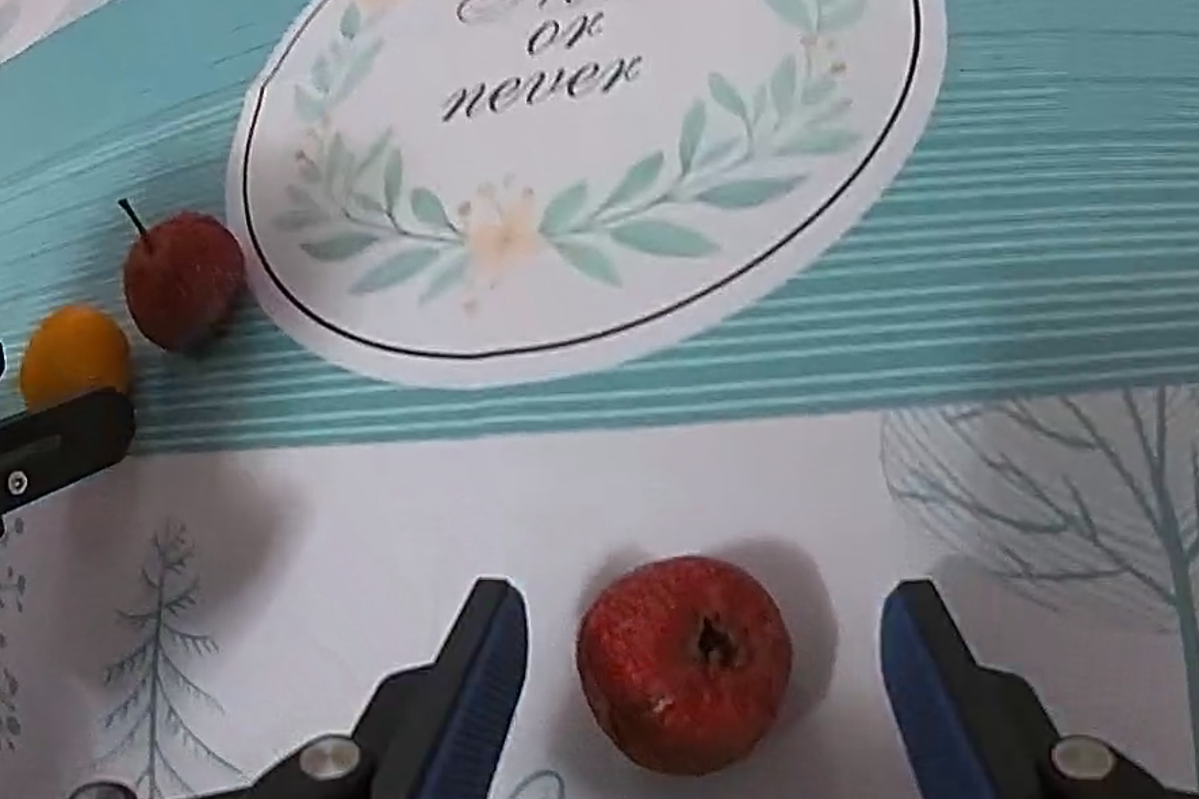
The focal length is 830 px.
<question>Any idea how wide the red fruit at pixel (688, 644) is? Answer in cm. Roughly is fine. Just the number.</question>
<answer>3</answer>
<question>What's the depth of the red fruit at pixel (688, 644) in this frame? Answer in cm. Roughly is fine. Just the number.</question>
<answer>11</answer>
